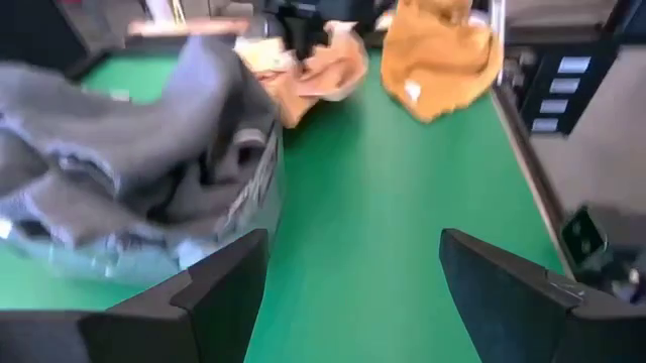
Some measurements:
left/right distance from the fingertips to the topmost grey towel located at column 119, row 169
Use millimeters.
Left: 130 mm
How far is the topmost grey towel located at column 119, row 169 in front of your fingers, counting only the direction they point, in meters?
0.083 m
